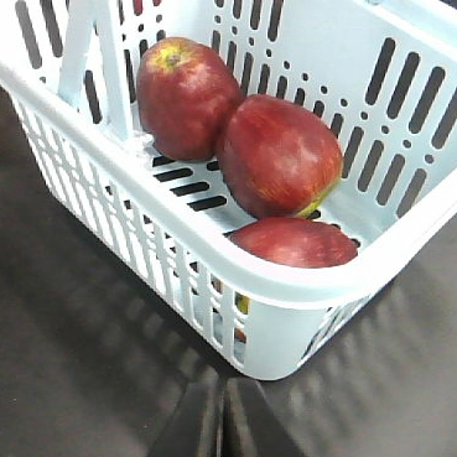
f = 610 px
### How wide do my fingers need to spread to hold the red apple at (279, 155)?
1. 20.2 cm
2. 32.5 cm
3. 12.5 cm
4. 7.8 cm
4

